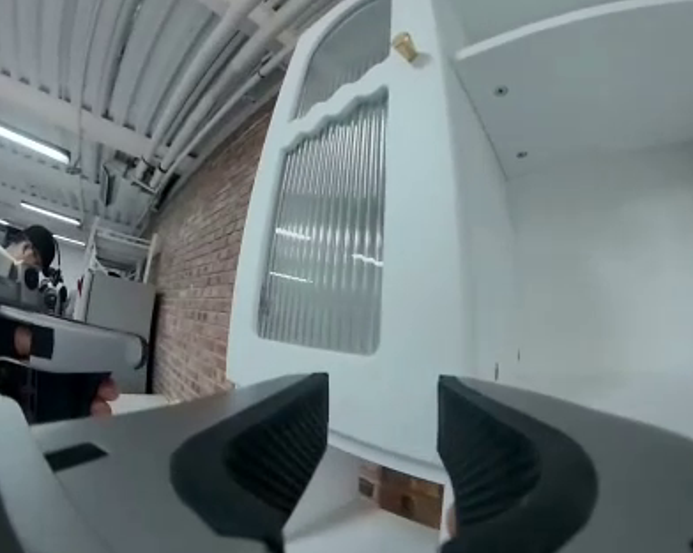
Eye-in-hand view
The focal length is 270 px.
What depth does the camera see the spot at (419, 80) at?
~190mm.
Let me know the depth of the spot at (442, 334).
~147mm.
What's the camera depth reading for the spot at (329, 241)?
~247mm.
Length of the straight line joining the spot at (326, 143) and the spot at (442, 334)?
~240mm.
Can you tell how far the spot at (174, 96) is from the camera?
~1265mm.
